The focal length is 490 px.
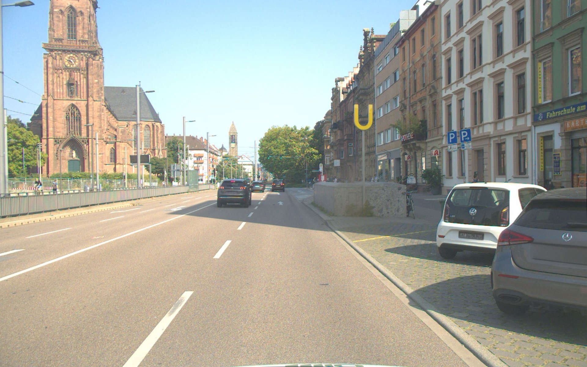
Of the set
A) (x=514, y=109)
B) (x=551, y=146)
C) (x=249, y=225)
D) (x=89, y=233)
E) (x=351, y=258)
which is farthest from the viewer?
(x=514, y=109)

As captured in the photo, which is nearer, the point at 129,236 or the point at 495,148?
the point at 129,236

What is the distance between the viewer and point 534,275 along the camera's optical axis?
4.88 meters

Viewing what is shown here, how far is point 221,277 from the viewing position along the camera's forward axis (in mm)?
7790

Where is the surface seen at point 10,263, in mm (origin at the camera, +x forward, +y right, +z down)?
(9245, -5398, 1487)

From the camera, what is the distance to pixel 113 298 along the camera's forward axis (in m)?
6.39

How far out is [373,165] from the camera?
68.9 meters

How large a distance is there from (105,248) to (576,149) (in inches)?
849

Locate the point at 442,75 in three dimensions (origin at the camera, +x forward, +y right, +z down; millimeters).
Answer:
(40040, 11735, -8098)

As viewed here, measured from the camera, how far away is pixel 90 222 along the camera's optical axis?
19.8 meters

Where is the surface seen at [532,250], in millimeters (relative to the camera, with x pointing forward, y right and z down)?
(4995, 2365, 676)

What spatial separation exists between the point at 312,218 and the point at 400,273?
12.4 meters

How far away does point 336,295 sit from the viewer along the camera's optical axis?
6.64m

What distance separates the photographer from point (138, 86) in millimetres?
39846

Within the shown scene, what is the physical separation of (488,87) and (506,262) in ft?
94.2

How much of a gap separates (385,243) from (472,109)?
81.3 feet

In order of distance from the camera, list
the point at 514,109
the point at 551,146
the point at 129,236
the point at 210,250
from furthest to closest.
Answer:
the point at 514,109 → the point at 551,146 → the point at 129,236 → the point at 210,250

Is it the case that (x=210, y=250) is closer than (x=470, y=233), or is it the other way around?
(x=470, y=233)

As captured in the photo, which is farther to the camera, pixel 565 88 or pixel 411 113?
pixel 411 113

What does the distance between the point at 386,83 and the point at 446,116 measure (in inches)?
900

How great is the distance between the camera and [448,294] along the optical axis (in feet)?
21.7

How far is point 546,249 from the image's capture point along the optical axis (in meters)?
4.91

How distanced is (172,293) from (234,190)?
21.4m
